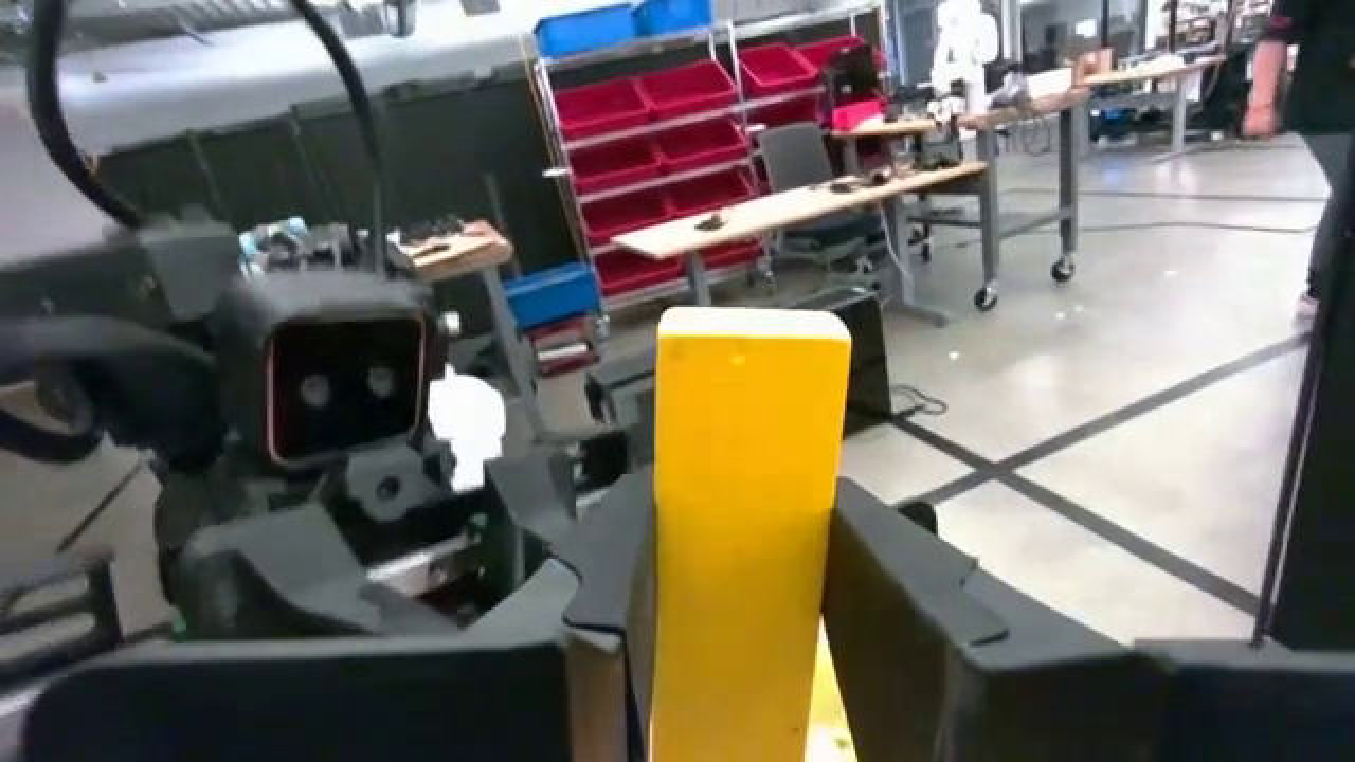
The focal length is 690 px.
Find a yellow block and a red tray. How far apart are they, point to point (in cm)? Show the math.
Yellow block: at (750, 403), depth ≈ 8.4 cm
Red tray: at (684, 92), depth ≈ 431.0 cm
Offset in the image plane ≈ 184.8 cm
Depth offset = 431.0 − 8.4 = 422.6 cm
Straight-line distance = √(offset in the image plane² + depth offset²) = √(184.8² + 422.6²) = 461.2 cm
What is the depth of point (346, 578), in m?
0.151
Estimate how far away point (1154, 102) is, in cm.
569.7
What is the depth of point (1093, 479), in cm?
209.7
